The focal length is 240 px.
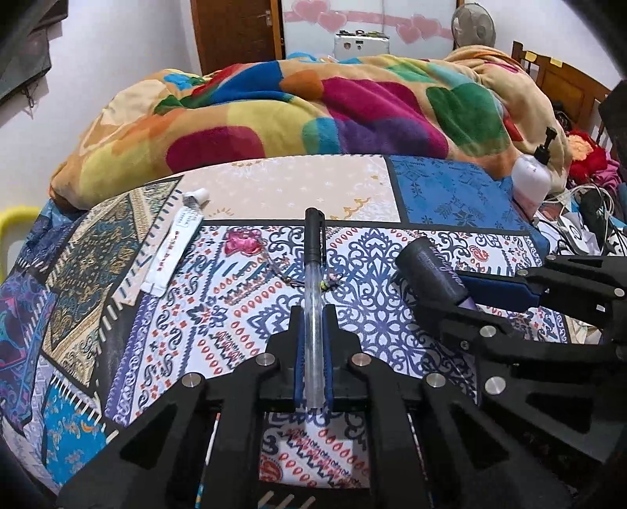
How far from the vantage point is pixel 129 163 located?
259mm

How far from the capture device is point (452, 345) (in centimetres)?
8.8

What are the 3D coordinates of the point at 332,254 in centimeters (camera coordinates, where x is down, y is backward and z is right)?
(0.1, -15.8, 1.2)

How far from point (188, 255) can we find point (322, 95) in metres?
0.272

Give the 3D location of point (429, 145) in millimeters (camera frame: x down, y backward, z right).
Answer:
(-138, -260, 147)

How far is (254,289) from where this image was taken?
144mm

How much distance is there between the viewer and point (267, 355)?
79 mm

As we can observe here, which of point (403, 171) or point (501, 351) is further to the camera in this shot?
point (403, 171)

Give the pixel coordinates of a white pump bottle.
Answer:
(530, 178)

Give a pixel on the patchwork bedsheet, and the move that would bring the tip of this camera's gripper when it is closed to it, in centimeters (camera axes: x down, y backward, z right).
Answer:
[274, 188], offset (-9.2, -7.5, -3.5)

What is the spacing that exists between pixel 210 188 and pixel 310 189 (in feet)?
0.329

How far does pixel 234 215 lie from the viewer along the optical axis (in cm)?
18.8

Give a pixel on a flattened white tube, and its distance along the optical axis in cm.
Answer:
(178, 242), 16.5 cm

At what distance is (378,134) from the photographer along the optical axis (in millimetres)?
273

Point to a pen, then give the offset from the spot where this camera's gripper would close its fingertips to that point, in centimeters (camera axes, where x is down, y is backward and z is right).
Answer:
[314,274], offset (-2.2, -0.8, 0.0)

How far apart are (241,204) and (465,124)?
13.10 inches

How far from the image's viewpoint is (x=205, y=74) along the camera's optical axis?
6.040 feet

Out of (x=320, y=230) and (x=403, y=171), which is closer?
(x=320, y=230)

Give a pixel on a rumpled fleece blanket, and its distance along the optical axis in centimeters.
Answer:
(313,109), 28.1 centimeters

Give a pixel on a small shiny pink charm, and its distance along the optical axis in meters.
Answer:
(241, 243), 0.168 meters

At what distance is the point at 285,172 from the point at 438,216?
0.144m

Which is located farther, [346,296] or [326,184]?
[326,184]

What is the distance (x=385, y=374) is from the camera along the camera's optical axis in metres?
0.069
